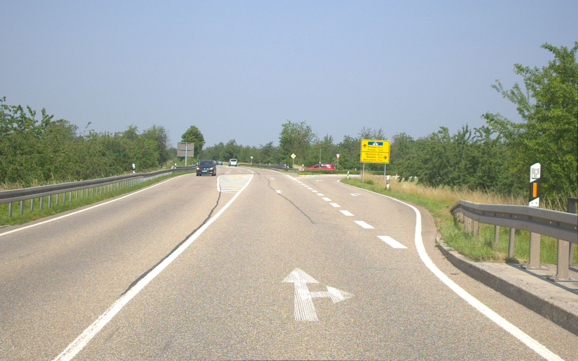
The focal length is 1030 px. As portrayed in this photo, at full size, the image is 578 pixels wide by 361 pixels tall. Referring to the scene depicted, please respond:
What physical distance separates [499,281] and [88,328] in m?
5.52

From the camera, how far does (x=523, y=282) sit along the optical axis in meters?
11.6

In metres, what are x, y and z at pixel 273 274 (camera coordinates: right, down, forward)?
(-0.18, 1.25, 13.28)

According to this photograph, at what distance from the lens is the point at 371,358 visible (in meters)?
7.85

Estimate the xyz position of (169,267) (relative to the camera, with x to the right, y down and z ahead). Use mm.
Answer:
(-1571, 1204, 13713)

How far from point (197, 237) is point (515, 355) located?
1128 centimetres

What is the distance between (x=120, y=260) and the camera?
14.9 metres

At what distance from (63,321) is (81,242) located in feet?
28.5

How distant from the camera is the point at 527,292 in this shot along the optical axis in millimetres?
11110

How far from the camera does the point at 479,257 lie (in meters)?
14.4

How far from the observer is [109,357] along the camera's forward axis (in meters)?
7.64

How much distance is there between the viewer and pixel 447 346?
8404mm

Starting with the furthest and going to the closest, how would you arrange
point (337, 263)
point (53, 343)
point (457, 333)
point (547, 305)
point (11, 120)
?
point (11, 120) > point (337, 263) > point (547, 305) > point (457, 333) > point (53, 343)

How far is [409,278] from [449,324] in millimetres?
3703

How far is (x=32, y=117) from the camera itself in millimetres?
64992

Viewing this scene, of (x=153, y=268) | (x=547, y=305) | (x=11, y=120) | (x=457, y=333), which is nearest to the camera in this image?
(x=457, y=333)

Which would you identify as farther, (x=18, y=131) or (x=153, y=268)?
(x=18, y=131)

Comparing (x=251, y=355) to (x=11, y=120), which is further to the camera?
(x=11, y=120)

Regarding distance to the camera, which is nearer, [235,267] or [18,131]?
[235,267]

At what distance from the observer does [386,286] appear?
1233cm

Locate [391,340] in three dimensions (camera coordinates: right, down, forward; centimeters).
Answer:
(88, 137, 867)

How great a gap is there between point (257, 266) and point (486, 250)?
3137mm

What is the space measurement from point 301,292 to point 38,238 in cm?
867
